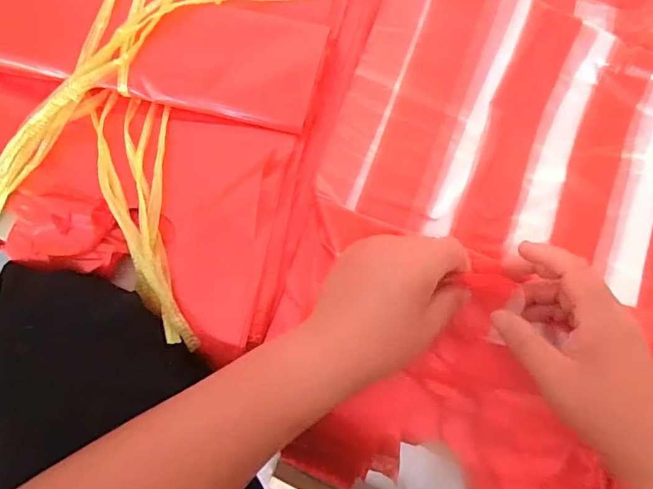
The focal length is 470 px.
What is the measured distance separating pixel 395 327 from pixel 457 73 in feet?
0.796

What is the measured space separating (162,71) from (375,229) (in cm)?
23.9

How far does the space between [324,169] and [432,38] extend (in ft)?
0.522

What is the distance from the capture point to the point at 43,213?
0.400 meters

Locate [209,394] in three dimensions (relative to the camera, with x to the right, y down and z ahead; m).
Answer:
(-0.075, 0.093, 0.308)

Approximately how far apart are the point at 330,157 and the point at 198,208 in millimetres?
124

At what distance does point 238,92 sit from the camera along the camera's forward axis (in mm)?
429

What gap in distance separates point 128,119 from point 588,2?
0.431m

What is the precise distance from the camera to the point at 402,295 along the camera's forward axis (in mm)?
324

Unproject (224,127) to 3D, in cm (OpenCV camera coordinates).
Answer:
(-9.6, -10.9, 42.5)

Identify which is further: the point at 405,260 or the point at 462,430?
the point at 462,430

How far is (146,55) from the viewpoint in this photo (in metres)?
0.408

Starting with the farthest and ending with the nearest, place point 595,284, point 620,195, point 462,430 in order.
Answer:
point 620,195, point 462,430, point 595,284

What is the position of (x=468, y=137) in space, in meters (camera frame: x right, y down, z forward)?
(0.125, -0.096, 0.421)

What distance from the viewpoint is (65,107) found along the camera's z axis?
1.306 feet

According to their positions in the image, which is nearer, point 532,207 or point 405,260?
point 405,260

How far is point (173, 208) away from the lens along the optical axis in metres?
0.407

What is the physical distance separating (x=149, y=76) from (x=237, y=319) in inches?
9.12

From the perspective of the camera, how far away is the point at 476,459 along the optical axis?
0.378 meters

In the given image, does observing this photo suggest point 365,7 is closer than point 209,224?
No

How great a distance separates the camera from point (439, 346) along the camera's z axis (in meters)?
0.384

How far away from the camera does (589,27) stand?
40.9 cm

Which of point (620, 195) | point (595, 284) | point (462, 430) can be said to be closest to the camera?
point (595, 284)
